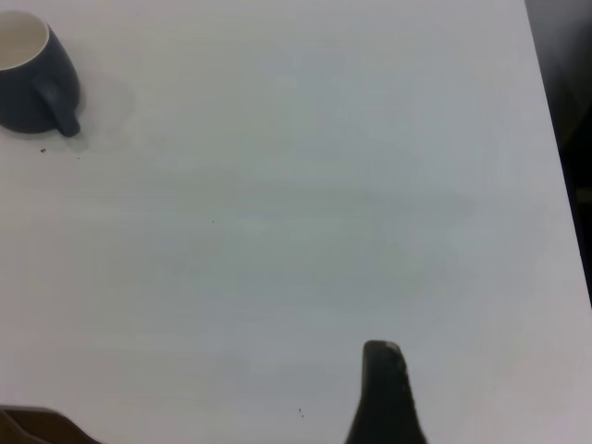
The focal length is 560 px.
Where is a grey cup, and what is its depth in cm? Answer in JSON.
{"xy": [28, 88], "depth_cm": 50.2}
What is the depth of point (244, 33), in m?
0.64
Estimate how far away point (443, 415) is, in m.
0.44
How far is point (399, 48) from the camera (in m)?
0.64
